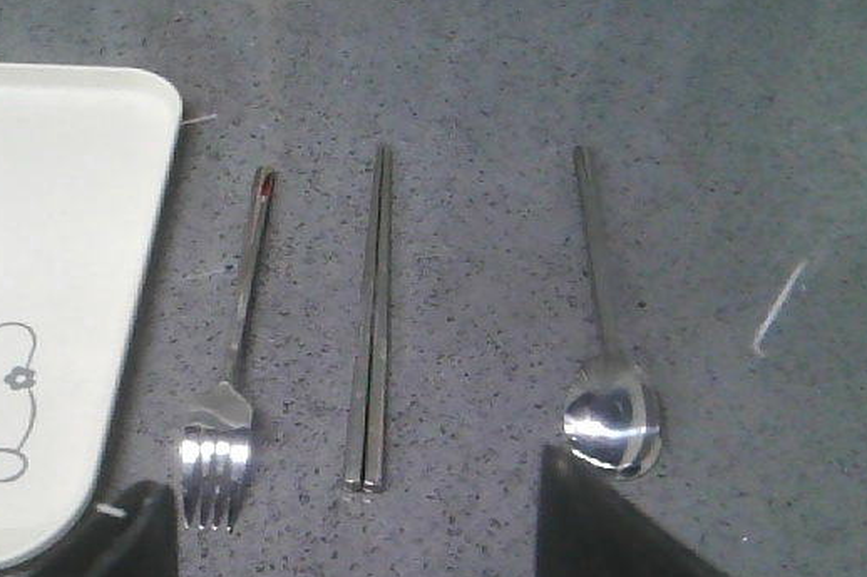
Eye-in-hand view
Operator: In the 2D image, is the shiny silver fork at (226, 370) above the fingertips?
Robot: yes
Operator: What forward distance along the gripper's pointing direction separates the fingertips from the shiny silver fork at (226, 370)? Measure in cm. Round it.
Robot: 20 cm
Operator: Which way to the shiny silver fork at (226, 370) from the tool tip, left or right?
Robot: left
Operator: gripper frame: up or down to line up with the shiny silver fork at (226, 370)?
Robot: down
